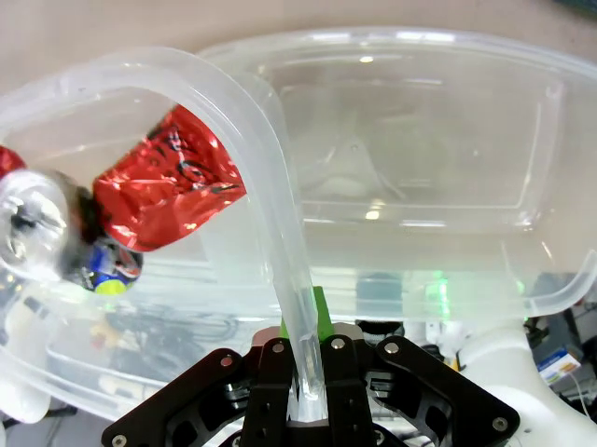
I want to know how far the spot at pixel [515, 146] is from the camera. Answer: 25.6 centimeters or so.
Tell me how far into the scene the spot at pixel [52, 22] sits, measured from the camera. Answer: 23.6 centimeters or so.
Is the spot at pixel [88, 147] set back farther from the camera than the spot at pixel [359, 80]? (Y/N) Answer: Y.
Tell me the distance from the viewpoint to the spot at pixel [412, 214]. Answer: 31.5 centimeters, roughly.
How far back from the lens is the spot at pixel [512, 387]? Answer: Approximately 32.2 centimeters.
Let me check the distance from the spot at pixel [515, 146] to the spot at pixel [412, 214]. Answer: The distance is about 12.0 centimeters.
